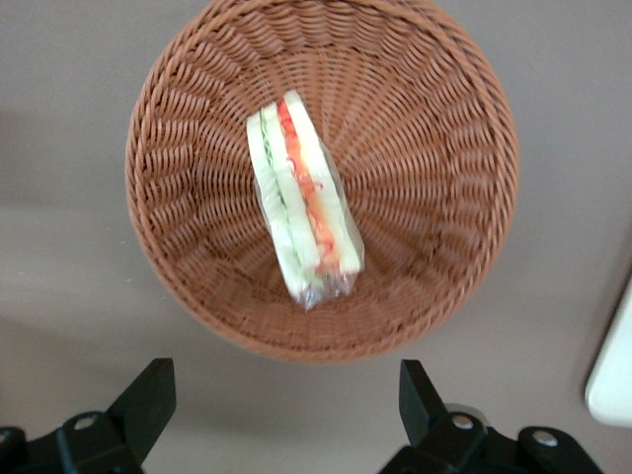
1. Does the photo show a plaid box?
No.
2. Please tell me whether point x=220, y=23 or point x=111, y=163 is farther from the camera.
That would be point x=111, y=163.
3. Estimate the distance from the camera to the basket near x=434, y=129.
Its depth is about 31.2 centimetres.
4. If I'm looking through this camera, how far away is the sandwich near x=301, y=197?
24.7 centimetres from the camera.
